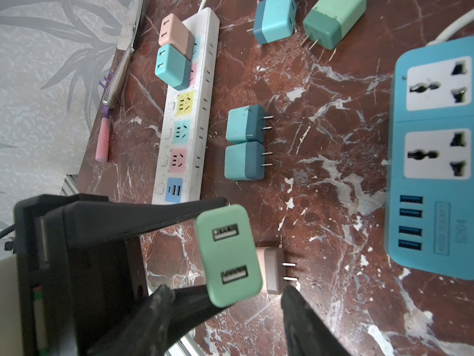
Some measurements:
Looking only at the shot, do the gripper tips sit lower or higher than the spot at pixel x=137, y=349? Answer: The gripper tips are higher in the shot.
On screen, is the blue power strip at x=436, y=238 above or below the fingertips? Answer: In the image, the blue power strip at x=436, y=238 is above the fingertips.
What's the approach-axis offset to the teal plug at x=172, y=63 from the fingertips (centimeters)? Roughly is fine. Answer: 26 centimeters forward.
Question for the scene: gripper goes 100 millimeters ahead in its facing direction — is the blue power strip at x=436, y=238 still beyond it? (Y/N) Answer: N
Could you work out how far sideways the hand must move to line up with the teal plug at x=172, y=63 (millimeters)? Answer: I'd say 76 millimeters left.
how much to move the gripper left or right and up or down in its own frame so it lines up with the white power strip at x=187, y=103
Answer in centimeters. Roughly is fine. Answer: The gripper should go 6 centimeters left and 5 centimeters up.
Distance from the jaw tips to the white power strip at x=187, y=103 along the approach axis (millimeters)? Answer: Estimated 262 millimeters.
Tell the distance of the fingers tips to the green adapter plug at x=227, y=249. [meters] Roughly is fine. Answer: roughly 0.02 meters
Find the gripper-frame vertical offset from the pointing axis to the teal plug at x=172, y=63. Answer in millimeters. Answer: The up/down offset of the teal plug at x=172, y=63 from the tool axis, in the gripper's frame, is 98 millimeters up.
